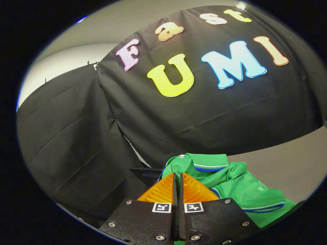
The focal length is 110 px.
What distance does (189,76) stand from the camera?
27.12 inches

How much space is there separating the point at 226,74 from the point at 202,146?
618 mm

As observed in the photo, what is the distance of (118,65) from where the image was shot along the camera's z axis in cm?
85.7

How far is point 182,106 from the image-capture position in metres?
0.770

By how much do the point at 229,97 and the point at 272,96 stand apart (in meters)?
0.312

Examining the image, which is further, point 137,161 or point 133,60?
point 137,161

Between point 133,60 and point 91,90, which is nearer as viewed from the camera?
point 133,60

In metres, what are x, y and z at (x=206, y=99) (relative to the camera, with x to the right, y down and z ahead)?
(0.276, -0.184, 0.688)

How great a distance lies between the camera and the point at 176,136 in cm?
84.8

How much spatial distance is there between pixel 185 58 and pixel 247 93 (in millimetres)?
494

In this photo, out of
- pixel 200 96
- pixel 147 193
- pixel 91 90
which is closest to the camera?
pixel 147 193

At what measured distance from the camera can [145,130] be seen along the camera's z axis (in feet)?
2.977

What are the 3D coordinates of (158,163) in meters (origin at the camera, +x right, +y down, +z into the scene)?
(-0.055, 0.430, 0.955)

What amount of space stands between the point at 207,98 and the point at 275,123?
0.542 meters

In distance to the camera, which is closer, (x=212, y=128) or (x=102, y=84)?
(x=212, y=128)

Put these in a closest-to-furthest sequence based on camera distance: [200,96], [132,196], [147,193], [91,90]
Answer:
1. [147,193]
2. [200,96]
3. [132,196]
4. [91,90]

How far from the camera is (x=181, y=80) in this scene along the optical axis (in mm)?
721

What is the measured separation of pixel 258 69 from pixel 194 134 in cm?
70.5

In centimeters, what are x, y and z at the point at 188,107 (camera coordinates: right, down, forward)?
(17.4, -12.2, 75.4)

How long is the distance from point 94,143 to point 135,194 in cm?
63.7

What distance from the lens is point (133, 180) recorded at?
865 millimetres

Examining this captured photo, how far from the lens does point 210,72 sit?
2.011 feet

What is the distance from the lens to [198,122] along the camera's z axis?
754 millimetres
